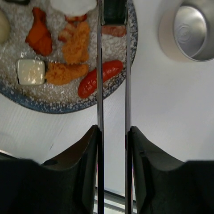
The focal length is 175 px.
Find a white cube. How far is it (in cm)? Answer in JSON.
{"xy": [30, 71], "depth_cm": 27.3}
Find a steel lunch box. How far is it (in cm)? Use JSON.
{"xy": [202, 29], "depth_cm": 35.4}
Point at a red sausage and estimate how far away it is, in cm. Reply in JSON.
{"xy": [89, 83], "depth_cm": 29.4}
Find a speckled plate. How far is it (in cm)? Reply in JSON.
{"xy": [33, 105], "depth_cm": 29.8}
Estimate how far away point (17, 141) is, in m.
0.321
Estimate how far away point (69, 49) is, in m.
0.268
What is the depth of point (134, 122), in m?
0.363
